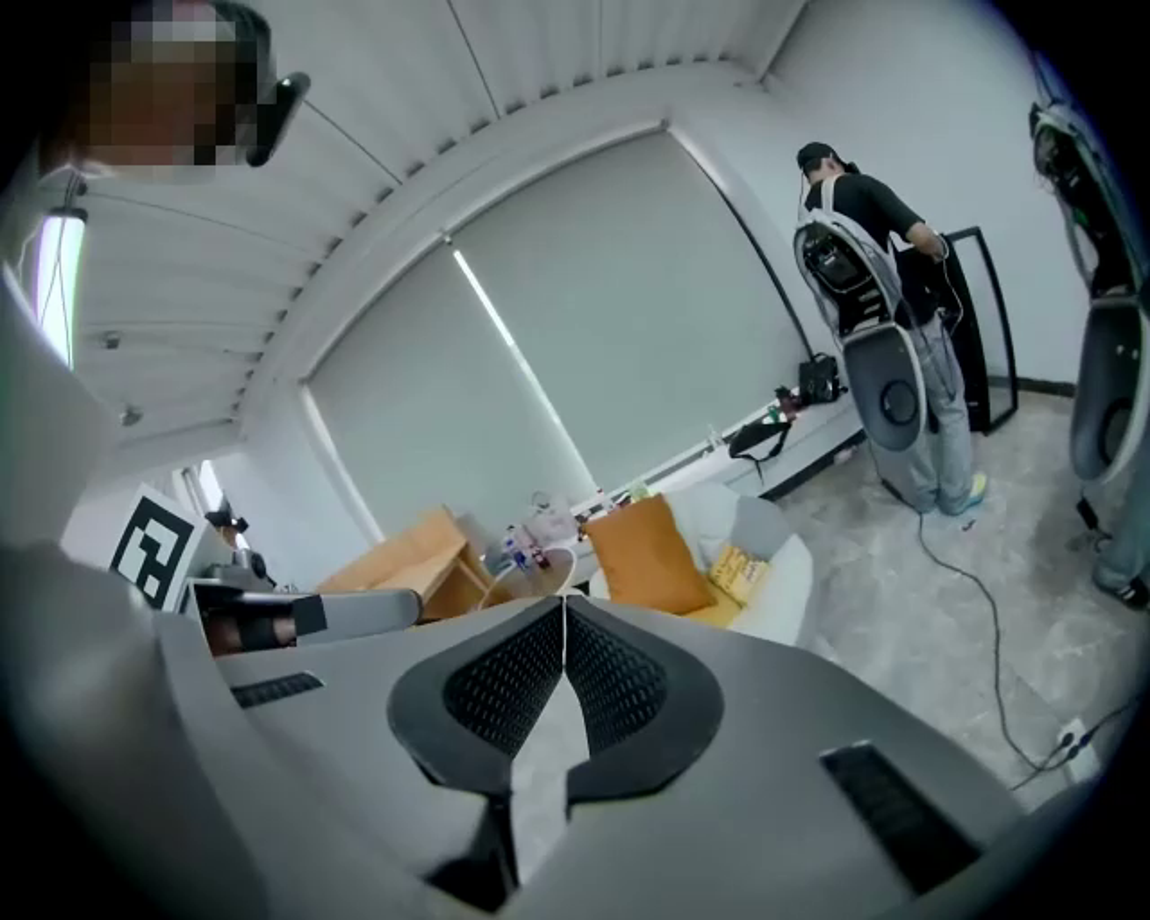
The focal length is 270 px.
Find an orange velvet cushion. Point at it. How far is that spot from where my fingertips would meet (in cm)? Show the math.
Where the fingertips would meet: pixel (554, 589), depth: about 10.7 cm
Orange velvet cushion: pixel (644, 557), depth: about 99.3 cm
Forward = object depth - fingertip depth = 99.3 - 10.7 = 88.6 cm
Right of the fingertips: about 28.4 cm
Down from the fingertips: about 31.7 cm
Straight-line distance = sqrt(forward^2 + right^2 + down^2) = sqrt(88.6^2 + 28.4^2 + 31.7^2) = 98.3 cm
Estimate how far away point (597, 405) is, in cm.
164.3
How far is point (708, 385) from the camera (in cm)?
156.1
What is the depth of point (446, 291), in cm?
154.5
